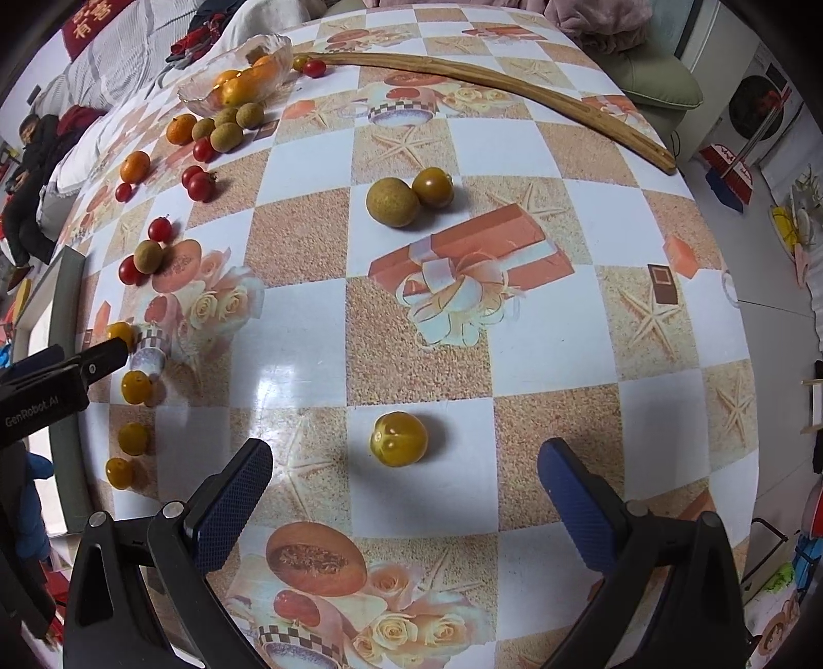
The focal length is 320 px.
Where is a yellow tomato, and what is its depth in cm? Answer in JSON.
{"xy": [398, 437], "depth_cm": 11.7}
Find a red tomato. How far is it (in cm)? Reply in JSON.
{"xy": [161, 226], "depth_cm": 17.1}
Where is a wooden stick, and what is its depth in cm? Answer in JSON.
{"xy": [590, 117], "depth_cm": 15.8}
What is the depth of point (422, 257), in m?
0.154
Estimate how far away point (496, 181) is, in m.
0.161
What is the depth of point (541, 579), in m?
0.111
